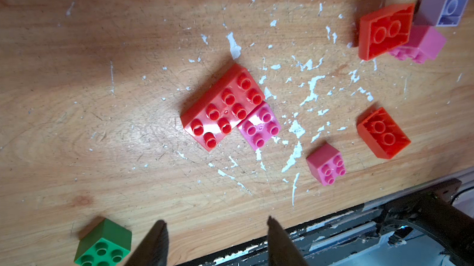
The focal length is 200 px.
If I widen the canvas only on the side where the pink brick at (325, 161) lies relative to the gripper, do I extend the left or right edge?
right

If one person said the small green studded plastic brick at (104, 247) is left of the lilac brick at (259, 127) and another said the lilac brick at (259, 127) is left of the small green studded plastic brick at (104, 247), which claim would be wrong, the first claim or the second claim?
the second claim

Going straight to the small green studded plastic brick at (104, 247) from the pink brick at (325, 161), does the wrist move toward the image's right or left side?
left

